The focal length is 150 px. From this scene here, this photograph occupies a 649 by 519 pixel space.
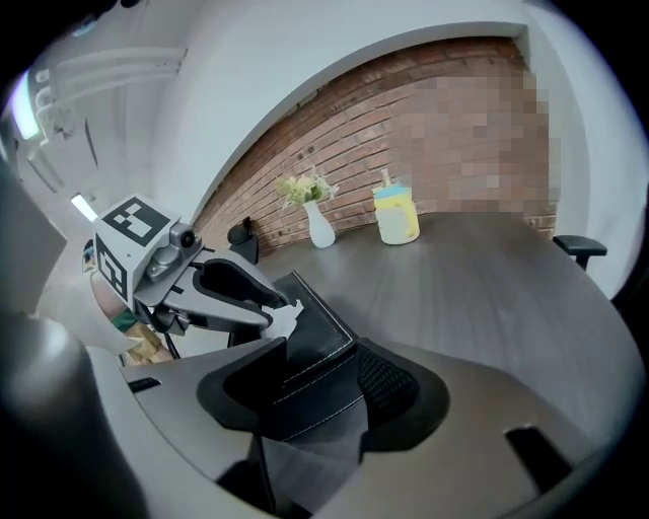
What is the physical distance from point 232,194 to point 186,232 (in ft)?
4.151

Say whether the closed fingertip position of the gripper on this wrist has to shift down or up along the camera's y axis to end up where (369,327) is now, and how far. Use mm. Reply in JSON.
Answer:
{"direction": "down", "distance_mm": 50}

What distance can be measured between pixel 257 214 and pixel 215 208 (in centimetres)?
67.8

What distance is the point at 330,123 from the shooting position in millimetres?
546

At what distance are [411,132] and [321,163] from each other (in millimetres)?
419

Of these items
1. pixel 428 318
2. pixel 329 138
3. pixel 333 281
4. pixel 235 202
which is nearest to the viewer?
pixel 428 318

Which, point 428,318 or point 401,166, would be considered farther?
point 401,166

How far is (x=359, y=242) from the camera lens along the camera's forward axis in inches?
22.18

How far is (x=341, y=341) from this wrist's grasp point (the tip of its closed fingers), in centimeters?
2.8

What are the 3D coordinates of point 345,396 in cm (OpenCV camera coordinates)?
(2.3, 13.0, 11.9)

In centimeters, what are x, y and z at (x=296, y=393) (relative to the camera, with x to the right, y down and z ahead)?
(-1.8, 9.7, 9.2)

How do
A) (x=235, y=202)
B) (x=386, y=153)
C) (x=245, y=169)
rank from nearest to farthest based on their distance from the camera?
(x=386, y=153) < (x=245, y=169) < (x=235, y=202)

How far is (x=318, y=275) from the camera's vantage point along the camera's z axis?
0.454 m

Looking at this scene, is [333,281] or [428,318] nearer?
[428,318]

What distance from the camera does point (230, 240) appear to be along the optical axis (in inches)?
47.03

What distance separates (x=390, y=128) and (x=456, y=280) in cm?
61.1

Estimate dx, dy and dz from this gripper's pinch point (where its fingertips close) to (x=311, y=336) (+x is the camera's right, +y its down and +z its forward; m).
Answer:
(-0.002, 0.012, 0.022)

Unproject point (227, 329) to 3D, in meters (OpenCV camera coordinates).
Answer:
(-0.092, 0.067, 0.130)

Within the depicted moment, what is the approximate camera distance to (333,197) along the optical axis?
1.930 feet

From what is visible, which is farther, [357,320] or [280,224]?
[280,224]

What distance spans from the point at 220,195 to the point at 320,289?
1.407 metres

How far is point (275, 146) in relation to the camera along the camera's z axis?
0.724m

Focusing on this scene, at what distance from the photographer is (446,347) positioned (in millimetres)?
144

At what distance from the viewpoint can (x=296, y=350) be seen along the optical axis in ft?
0.402

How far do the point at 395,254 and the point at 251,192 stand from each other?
3.428ft

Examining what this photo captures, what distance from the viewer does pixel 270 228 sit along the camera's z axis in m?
1.084

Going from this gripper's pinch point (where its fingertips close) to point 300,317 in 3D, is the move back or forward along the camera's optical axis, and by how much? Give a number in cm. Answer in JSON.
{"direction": "forward", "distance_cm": 4.9}
